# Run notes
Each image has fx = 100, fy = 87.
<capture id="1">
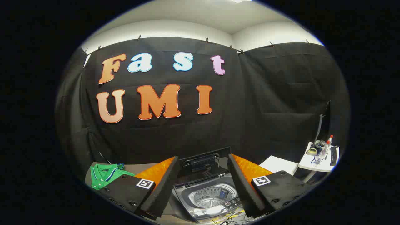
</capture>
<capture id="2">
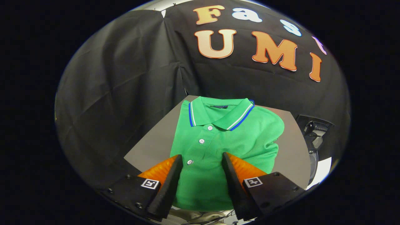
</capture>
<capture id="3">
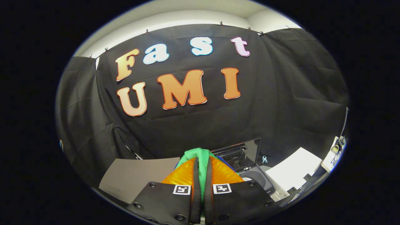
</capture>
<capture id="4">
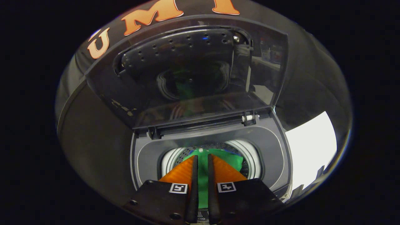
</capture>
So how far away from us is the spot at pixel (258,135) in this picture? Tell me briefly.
The depth is 21.8 cm.
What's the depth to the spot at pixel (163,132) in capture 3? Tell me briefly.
Roughly 87.7 cm from the viewpoint.
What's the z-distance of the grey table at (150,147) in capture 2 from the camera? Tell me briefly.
I'd estimate 22.9 cm.
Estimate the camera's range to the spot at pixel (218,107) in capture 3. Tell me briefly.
I'd say 92.6 cm.
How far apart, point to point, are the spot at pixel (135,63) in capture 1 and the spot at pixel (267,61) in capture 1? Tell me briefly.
Roughly 167.0 cm.
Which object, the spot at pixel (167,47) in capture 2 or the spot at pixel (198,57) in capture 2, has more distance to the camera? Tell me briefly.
That would be the spot at pixel (198,57) in capture 2.
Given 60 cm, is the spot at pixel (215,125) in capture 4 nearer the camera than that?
Yes.
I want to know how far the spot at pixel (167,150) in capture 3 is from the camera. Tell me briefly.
95.0 cm.
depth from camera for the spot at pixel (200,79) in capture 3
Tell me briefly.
80.8 cm, roughly.
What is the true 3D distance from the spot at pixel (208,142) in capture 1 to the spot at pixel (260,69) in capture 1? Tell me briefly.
Roughly 137.0 cm.
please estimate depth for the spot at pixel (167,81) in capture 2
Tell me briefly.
I'd estimate 71.9 cm.
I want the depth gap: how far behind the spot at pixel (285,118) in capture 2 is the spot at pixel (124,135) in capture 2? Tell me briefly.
It's 24.3 cm farther away.
